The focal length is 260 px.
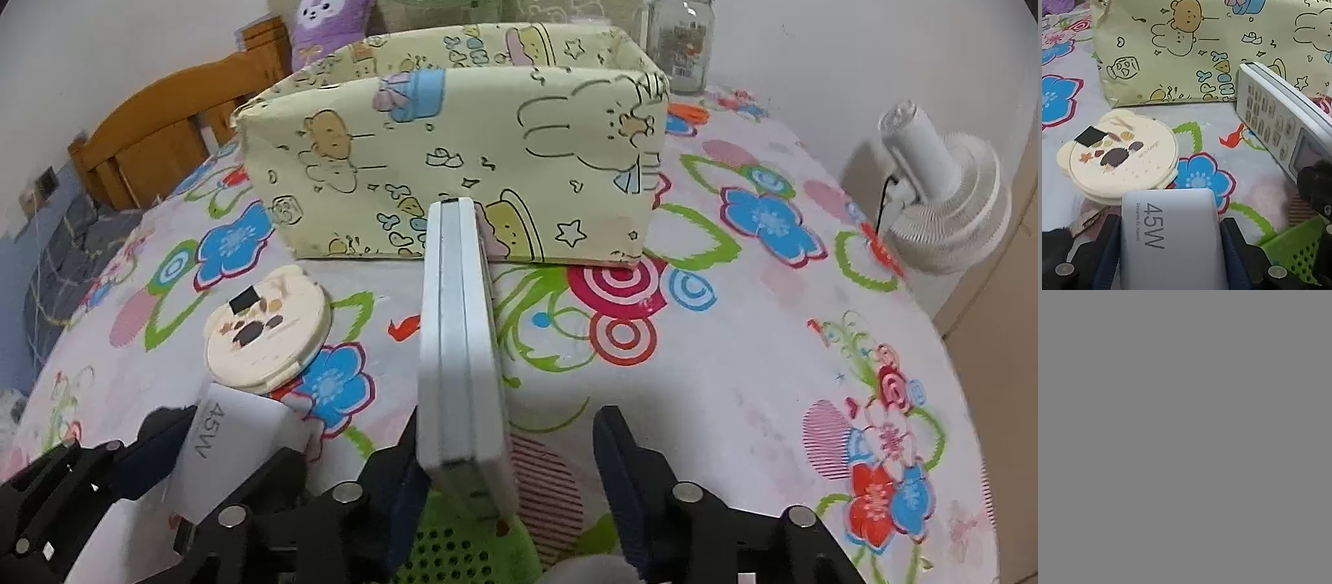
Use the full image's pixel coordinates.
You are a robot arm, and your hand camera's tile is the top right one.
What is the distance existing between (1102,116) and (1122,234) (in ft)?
0.360

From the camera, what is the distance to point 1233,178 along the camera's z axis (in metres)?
0.159

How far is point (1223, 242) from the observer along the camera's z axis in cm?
10.5

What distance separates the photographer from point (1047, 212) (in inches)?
5.34

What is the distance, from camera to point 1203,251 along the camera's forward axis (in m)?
0.100

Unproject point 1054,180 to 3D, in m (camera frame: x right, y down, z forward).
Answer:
(-0.088, 0.023, 0.153)

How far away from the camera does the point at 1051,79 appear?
24.2cm

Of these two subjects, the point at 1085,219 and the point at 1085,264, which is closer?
the point at 1085,264

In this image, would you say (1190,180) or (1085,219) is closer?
(1085,219)

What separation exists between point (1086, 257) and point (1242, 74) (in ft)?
0.508

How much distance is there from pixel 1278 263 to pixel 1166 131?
0.110 metres

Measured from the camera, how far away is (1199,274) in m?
0.093

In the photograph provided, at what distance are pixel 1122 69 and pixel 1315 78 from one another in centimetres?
16.4

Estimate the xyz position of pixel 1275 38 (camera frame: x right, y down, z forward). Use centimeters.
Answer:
(6.7, -8.0, 17.2)

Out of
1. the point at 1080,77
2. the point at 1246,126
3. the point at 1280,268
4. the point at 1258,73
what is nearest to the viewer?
the point at 1280,268

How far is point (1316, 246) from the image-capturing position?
0.392 ft

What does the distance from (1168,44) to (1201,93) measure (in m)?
0.051

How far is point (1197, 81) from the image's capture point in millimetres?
196

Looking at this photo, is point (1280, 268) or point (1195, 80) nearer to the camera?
point (1280, 268)

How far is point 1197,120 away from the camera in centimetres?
19.7

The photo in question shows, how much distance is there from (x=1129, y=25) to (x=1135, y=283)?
0.151 metres

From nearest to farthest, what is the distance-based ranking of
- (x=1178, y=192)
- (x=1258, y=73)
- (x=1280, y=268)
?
(x=1280, y=268), (x=1178, y=192), (x=1258, y=73)

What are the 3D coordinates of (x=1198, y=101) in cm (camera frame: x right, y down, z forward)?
(1.0, -3.7, 21.1)
